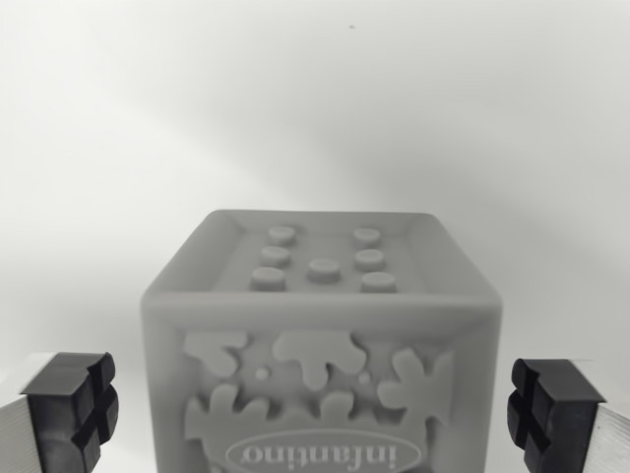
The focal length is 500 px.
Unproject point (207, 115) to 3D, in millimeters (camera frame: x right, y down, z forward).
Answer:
(-27, -28, 116)

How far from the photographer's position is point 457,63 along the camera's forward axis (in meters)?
0.112

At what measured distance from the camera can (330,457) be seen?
83 mm

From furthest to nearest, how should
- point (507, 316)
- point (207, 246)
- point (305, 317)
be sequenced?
point (507, 316)
point (207, 246)
point (305, 317)

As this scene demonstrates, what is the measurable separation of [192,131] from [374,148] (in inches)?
1.69

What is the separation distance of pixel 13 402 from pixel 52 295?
0.051m

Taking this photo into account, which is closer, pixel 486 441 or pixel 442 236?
pixel 486 441

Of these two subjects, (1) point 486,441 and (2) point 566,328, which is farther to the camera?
(2) point 566,328

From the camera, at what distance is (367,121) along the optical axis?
11.6 centimetres

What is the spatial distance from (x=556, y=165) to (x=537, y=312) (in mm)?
38

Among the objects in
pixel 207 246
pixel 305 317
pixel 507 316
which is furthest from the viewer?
pixel 507 316

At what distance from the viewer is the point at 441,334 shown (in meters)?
0.076

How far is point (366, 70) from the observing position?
0.113m

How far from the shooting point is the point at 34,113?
0.382 feet

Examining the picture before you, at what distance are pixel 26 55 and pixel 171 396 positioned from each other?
8.5cm

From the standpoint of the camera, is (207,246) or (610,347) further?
(610,347)

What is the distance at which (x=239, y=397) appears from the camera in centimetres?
8.0

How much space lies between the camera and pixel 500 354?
133 millimetres

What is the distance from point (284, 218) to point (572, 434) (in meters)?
0.072

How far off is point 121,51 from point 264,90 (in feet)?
0.107

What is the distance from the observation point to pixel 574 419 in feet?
0.290

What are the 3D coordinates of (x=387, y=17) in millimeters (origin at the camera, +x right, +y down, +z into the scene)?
(14, -48, 109)

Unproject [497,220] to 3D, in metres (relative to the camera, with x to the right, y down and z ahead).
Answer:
(0.043, -0.004, 0.122)
